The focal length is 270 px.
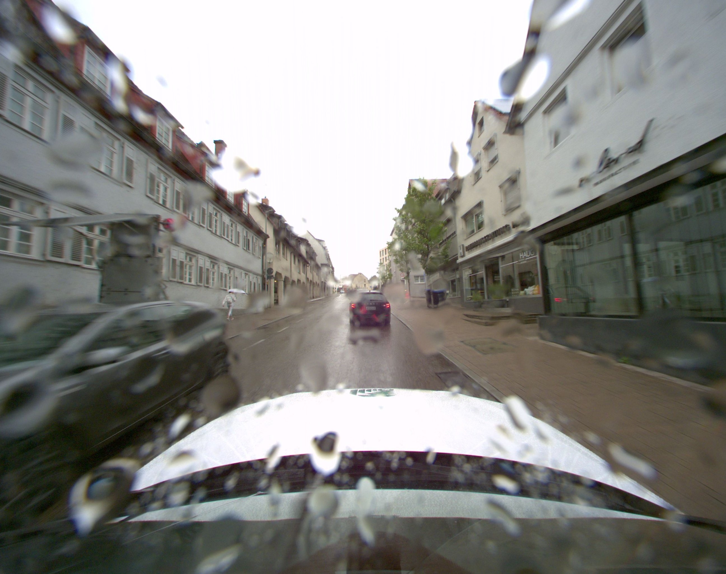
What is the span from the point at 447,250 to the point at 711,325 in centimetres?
1515

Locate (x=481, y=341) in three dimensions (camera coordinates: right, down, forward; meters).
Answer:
(2.94, 1.43, 7.01)

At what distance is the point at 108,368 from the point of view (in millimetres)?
2558

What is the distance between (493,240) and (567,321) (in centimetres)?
871

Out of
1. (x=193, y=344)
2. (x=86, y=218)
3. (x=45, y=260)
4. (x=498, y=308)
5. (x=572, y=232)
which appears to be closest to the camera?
(x=193, y=344)

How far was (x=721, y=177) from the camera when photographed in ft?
13.4

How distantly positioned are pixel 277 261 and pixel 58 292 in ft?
65.4

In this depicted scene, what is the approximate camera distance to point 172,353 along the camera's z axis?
3.21 m

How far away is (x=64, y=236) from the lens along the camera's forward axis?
23.3 ft

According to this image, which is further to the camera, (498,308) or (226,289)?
(226,289)

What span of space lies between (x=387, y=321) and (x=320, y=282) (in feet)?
167

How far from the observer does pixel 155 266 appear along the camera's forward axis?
6576mm

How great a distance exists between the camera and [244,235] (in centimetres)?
1862

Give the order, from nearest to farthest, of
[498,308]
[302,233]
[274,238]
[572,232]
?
[572,232] < [498,308] < [274,238] < [302,233]

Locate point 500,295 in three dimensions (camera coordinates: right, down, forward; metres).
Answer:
(6.17, 0.48, 12.68)

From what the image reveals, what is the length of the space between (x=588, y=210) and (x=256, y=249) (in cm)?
2055

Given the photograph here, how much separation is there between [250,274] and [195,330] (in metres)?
17.0

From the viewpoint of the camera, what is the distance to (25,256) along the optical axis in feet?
20.9

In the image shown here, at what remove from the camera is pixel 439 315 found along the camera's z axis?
13.4 meters

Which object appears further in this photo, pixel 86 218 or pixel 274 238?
pixel 274 238

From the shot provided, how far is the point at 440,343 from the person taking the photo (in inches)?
286

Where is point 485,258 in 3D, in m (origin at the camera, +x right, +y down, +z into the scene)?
(5.94, -1.33, 13.78)

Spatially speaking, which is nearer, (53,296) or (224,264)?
(53,296)
